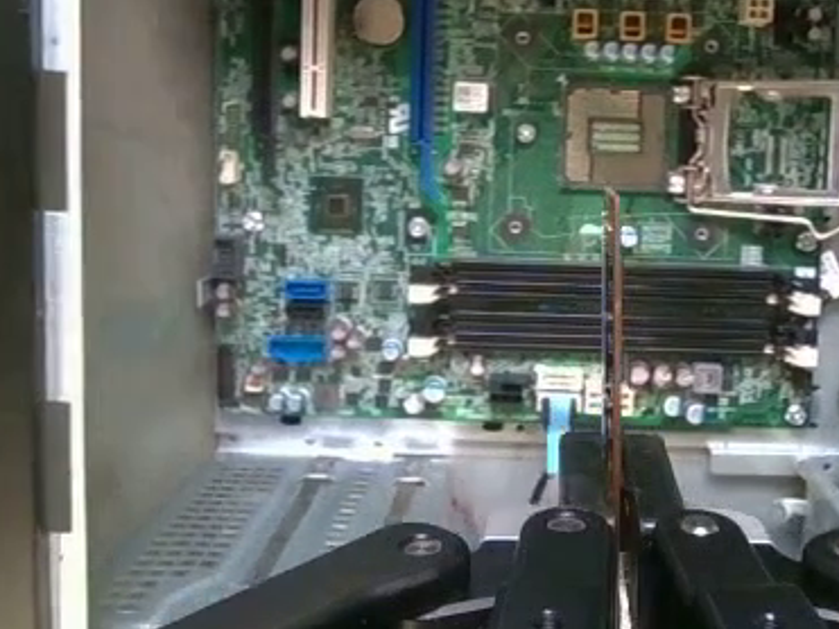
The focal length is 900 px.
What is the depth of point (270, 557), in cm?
28.4
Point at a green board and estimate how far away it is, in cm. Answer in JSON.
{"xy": [550, 116], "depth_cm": 35.8}
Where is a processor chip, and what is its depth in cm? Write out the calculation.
Location: (616, 145)
Opposite edges: (566, 136), (666, 141)
Size in the image = √((666 - 566)² + (141 - 136)²) = 100 px
True size ≈ 4.0 cm
Depth = focal length · true size / size in the image = 900 · 4.0 / 100 = 36.0 cm
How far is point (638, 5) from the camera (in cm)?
35.4
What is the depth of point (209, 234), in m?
0.355
